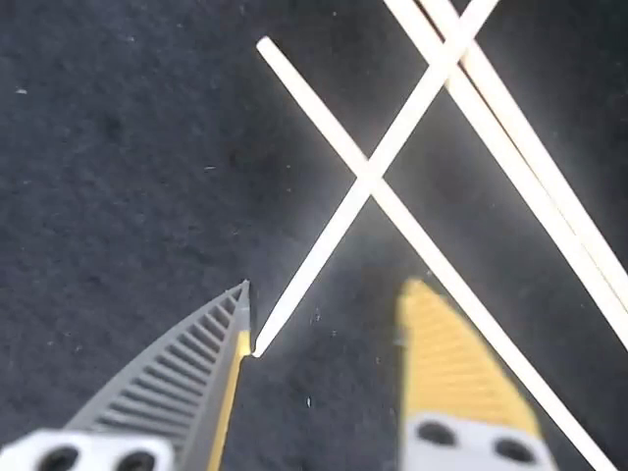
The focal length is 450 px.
Between pixel (466, 89) and pixel (150, 232), the one more in the foreground is pixel (466, 89).
Of the two, pixel (171, 267) and pixel (383, 23), the farther is pixel (171, 267).
In the real scene, pixel (171, 267) and the crossing chopstick seen at (372, 173) are separated by 0.075 m, point to point.
